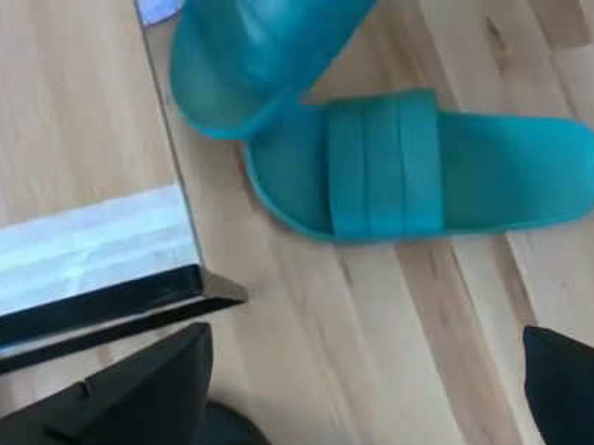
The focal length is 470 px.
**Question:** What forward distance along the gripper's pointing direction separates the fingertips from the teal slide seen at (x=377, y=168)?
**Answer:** 22.0 cm ahead.

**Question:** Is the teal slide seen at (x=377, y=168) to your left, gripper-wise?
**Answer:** nope

